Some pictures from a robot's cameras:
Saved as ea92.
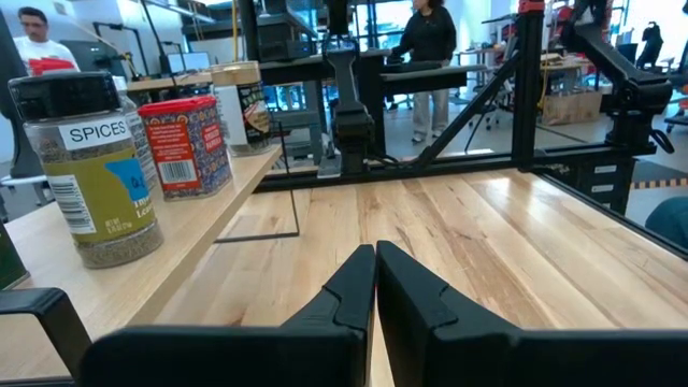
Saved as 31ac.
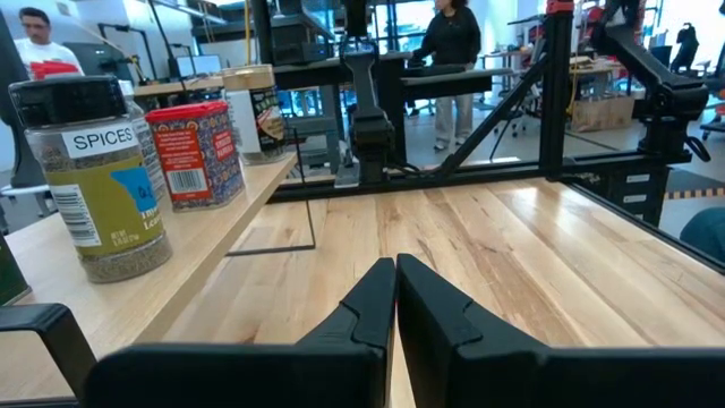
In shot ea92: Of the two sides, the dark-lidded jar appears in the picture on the left.
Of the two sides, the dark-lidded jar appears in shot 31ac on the left.
